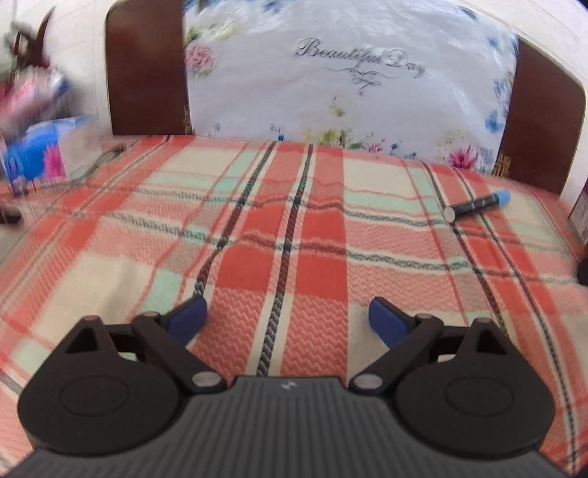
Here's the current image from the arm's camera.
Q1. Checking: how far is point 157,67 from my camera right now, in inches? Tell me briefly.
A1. From the lens, point 157,67 is about 12.4 in away.

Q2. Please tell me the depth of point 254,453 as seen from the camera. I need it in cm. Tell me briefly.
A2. The camera is separated from point 254,453 by 4.0 cm.

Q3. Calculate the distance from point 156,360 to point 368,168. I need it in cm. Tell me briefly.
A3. The segment joining point 156,360 and point 368,168 has a length of 28.0 cm.

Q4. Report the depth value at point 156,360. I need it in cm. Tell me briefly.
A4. Relative to the camera, point 156,360 sits at a depth of 6.7 cm.

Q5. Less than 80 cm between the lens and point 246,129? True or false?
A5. True

